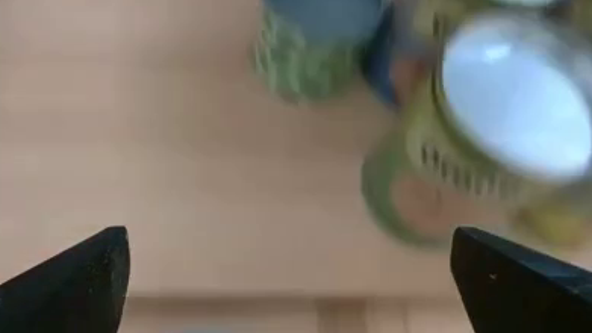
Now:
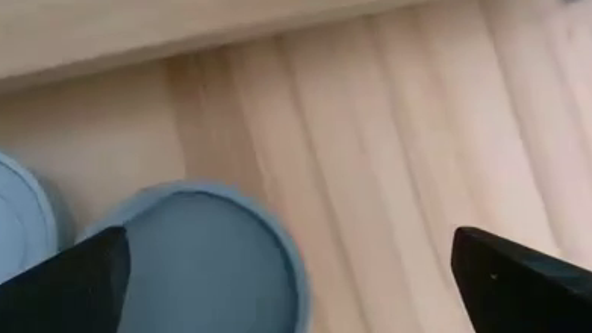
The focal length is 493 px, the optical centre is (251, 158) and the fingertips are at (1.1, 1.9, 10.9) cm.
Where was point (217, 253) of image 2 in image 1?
out of view
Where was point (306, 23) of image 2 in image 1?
[424, 296]
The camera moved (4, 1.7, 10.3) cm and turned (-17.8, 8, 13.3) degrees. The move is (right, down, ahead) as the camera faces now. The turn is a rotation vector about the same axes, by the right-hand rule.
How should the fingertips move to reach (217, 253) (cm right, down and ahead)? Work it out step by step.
Match in image 1: out of view, so can't triangulate
Depth ≈ 14.0 cm
Right of the camera = (x - centre x) × depth / focal length = (217 - 251) × 14.0 / 493 = -1.0 cm
Down from the camera = (y - centre y) × depth / focal length = (253 - 158) × 14.0 / 493 = 2.7 cm
From the fingertips = (right, down, depth) - fingertips = (-1.0, 2.7, 14.0) - (1.1, 1.9, 10.9) = (-2.1, 0.8, 3.1) cm
Would closing now pinch that exact spot? no
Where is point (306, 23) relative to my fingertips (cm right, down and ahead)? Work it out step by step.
Match in image 1: (424, 296)
Lens distortion: small
With the camera's turn undone = (424, 296) rotated by (17.8, -8, -13.3) degrees = (355, 106)
Parallax in y = 106 - 23 = 83 px
Pixels from centre = 106 - 158 = -52 px
Depth = (focal length × move down - pixels from centre × move ahead) / parallax = (493 × 1.7 - (-52) × 10.3) / 83 = (838.1 - (-535.6)) / 83 = 1373.7 / 83 = 16.6 cm
Right of the camera = (x - centre x) × depth / focal length = (306 - 251) × 16.6 / 493 = 1.9 cm
Down from the camera = (y - centre y) × depth / focal length = (23 - 158) × 16.6 / 493 = -4.5 cm
From the fingertips = (right, down, depth) - fingertips = (1.9, -4.5, 16.6) - (1.1, 1.9, 10.9) = (0.8, -6.4, 5.7) cm
Would closing now pinch that exact spot? no
